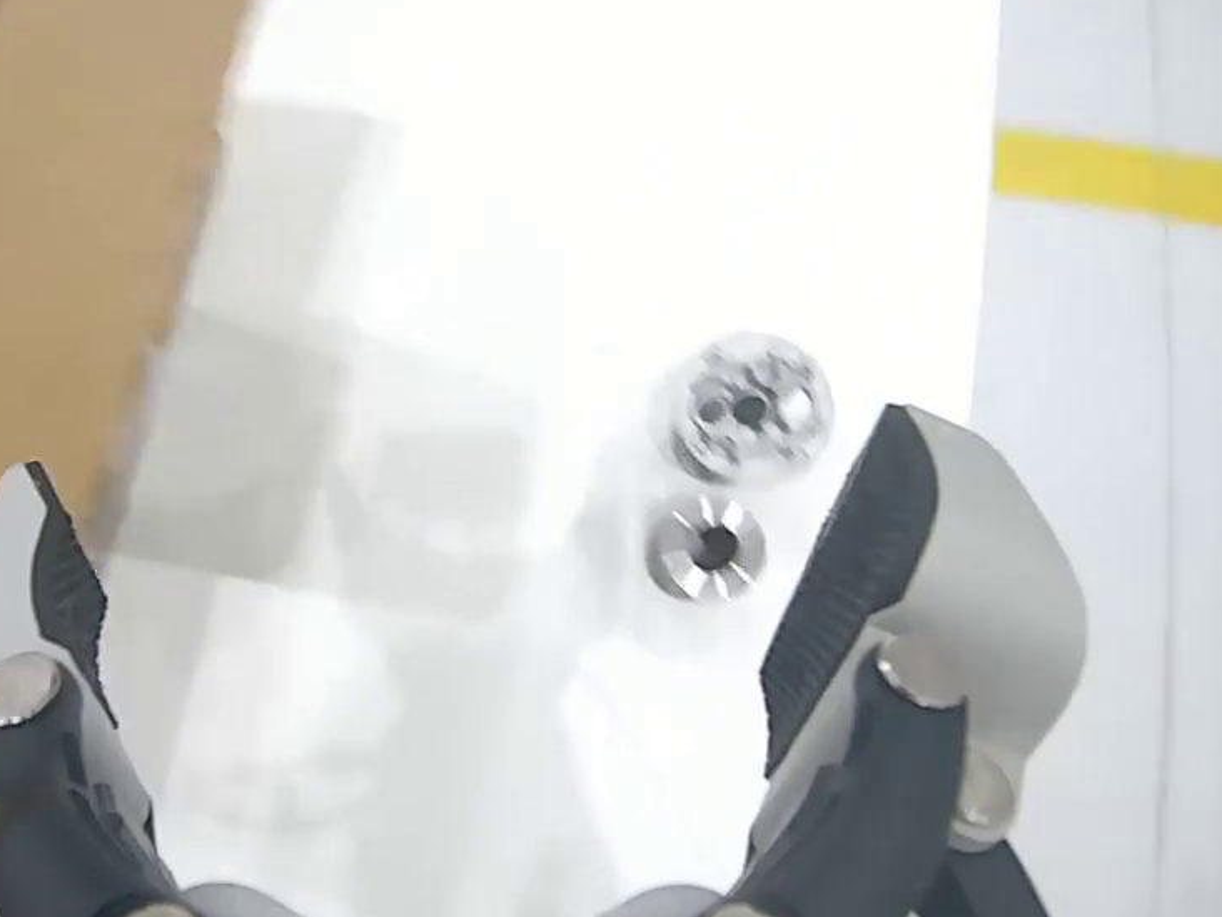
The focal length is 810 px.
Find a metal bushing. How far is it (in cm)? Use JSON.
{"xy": [700, 545], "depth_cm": 34.3}
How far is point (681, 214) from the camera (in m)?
0.379
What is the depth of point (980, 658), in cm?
7.9
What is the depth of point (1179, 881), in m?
0.741
